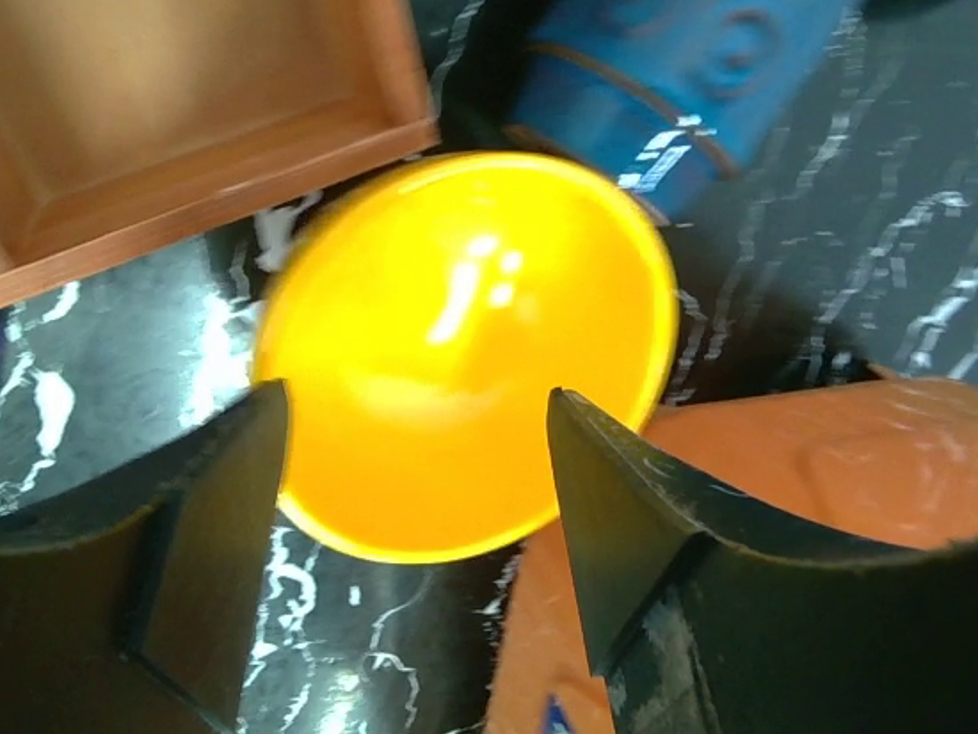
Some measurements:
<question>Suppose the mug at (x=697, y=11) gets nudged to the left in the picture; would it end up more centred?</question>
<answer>Yes.</answer>
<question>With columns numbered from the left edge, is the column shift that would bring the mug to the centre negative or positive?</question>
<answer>Negative.</answer>
